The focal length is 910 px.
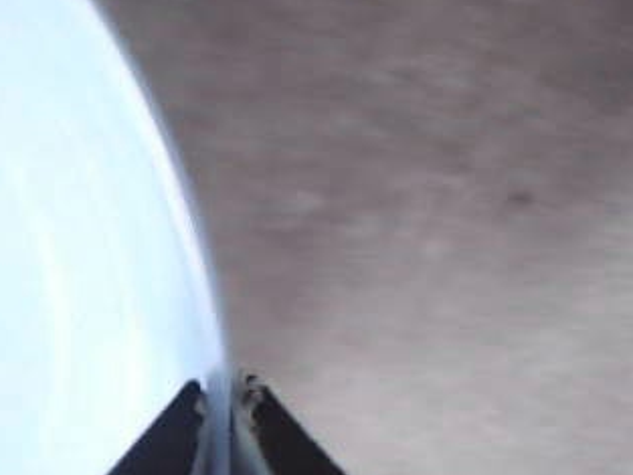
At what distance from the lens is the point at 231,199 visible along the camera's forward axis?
34.9cm

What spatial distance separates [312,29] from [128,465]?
25.9 centimetres

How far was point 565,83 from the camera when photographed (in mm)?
324

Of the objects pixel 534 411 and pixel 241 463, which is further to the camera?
pixel 534 411

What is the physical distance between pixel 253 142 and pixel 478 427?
13.4cm

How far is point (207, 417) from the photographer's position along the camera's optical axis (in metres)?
0.117

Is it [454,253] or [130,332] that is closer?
[130,332]

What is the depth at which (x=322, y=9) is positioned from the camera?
336mm

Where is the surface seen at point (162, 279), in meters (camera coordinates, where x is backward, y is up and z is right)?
(-0.165, -0.008, -0.028)

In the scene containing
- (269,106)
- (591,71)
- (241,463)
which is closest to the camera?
(241,463)

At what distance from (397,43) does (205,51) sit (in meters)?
0.072

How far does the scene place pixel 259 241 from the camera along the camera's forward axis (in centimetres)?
34.9

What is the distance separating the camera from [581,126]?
0.325 m

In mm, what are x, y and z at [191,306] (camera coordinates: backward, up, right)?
(-161, -12, -22)

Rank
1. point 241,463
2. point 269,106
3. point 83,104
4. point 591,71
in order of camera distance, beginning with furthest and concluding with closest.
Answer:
point 269,106 → point 591,71 → point 83,104 → point 241,463

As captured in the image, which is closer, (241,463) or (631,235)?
(241,463)

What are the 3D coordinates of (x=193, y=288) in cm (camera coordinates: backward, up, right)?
(-15.7, -0.9, -2.1)

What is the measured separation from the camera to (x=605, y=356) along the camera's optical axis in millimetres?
330

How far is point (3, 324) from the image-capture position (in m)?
0.180

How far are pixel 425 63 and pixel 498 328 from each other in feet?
0.325

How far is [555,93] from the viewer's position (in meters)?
0.325

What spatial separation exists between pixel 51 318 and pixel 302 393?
18.6cm

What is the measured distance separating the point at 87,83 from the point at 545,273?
0.211 metres
